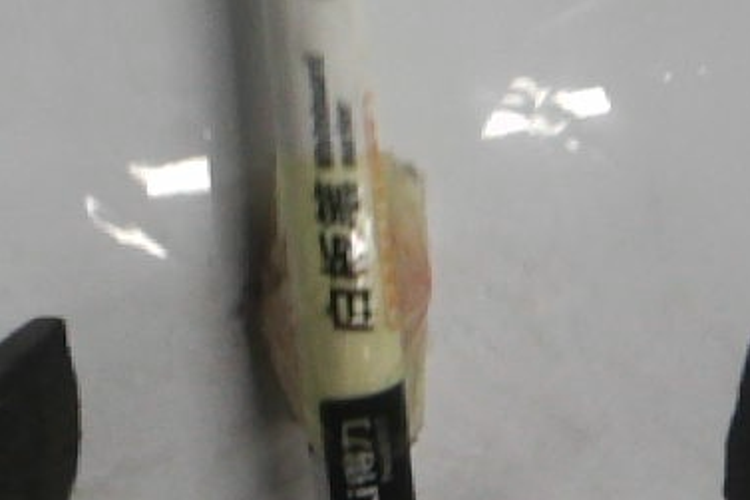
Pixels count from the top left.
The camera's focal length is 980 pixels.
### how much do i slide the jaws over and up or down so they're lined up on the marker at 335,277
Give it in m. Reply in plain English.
0.010 m to the left and 0.003 m up, then it's aligned.

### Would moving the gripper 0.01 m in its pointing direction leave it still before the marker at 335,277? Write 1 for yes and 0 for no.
1

